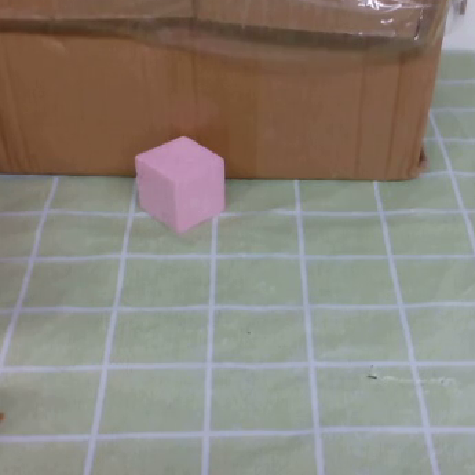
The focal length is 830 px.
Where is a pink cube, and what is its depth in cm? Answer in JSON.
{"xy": [181, 175], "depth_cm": 40.7}
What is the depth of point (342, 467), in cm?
32.2
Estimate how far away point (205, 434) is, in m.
0.331
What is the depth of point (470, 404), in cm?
34.8
